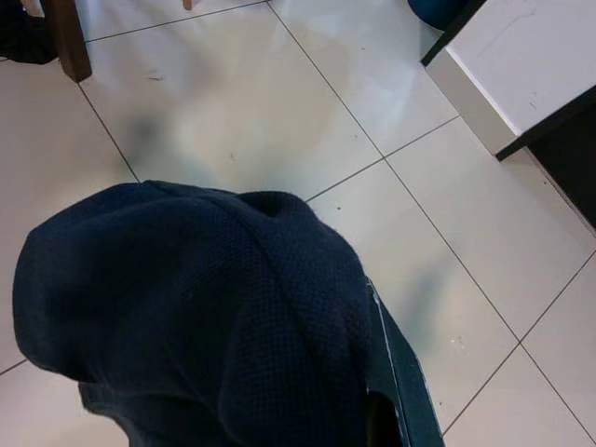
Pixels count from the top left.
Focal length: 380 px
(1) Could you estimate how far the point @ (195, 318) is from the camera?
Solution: Roughly 77 mm
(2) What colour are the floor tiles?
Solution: Off-white with dark lines
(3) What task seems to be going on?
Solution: Possibly handling a dark cloth item
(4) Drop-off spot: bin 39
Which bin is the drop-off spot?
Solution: The drop-off spot is bin 39.
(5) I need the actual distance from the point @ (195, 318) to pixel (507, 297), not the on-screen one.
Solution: Roughly 1101 mm
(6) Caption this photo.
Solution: A dark navy textured fabric item is seen from above over a pale tiled floor.
